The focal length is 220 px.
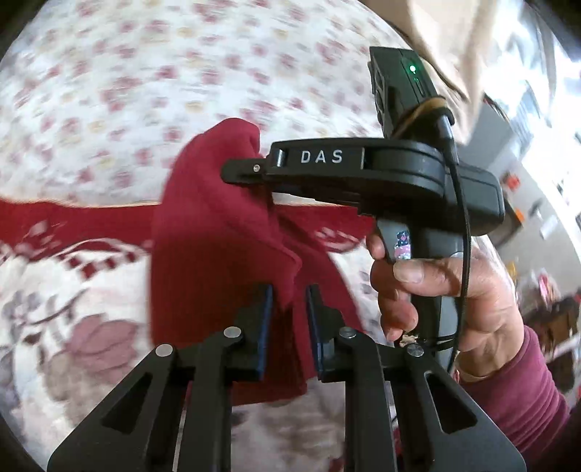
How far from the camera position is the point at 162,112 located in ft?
0.90

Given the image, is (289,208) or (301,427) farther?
(289,208)

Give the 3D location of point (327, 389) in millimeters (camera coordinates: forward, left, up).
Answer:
(219, -48, -179)

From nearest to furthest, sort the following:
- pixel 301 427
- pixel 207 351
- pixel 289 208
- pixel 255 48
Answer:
pixel 207 351 → pixel 301 427 → pixel 255 48 → pixel 289 208

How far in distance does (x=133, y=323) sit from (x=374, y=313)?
33.9 cm

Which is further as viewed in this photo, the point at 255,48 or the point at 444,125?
the point at 255,48

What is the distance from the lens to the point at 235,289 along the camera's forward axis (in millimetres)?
120

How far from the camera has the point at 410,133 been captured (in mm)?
76

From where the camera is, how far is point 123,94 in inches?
8.92

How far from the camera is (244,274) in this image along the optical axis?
12.2 centimetres

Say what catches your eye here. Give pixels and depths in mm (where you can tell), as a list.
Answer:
- flowered quilt (145, 73): 228 mm
- plush bed blanket (73, 291)
- soft dark-red knit garment (218, 247)

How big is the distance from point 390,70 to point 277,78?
0.36 m

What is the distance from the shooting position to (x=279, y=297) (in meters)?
0.12

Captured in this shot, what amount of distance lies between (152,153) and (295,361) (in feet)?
1.15

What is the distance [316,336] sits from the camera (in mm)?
79

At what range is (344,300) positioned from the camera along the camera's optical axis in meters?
0.28

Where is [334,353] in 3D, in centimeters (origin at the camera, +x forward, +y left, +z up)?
(7.0, -1.7, -4.0)

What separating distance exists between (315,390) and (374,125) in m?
0.60
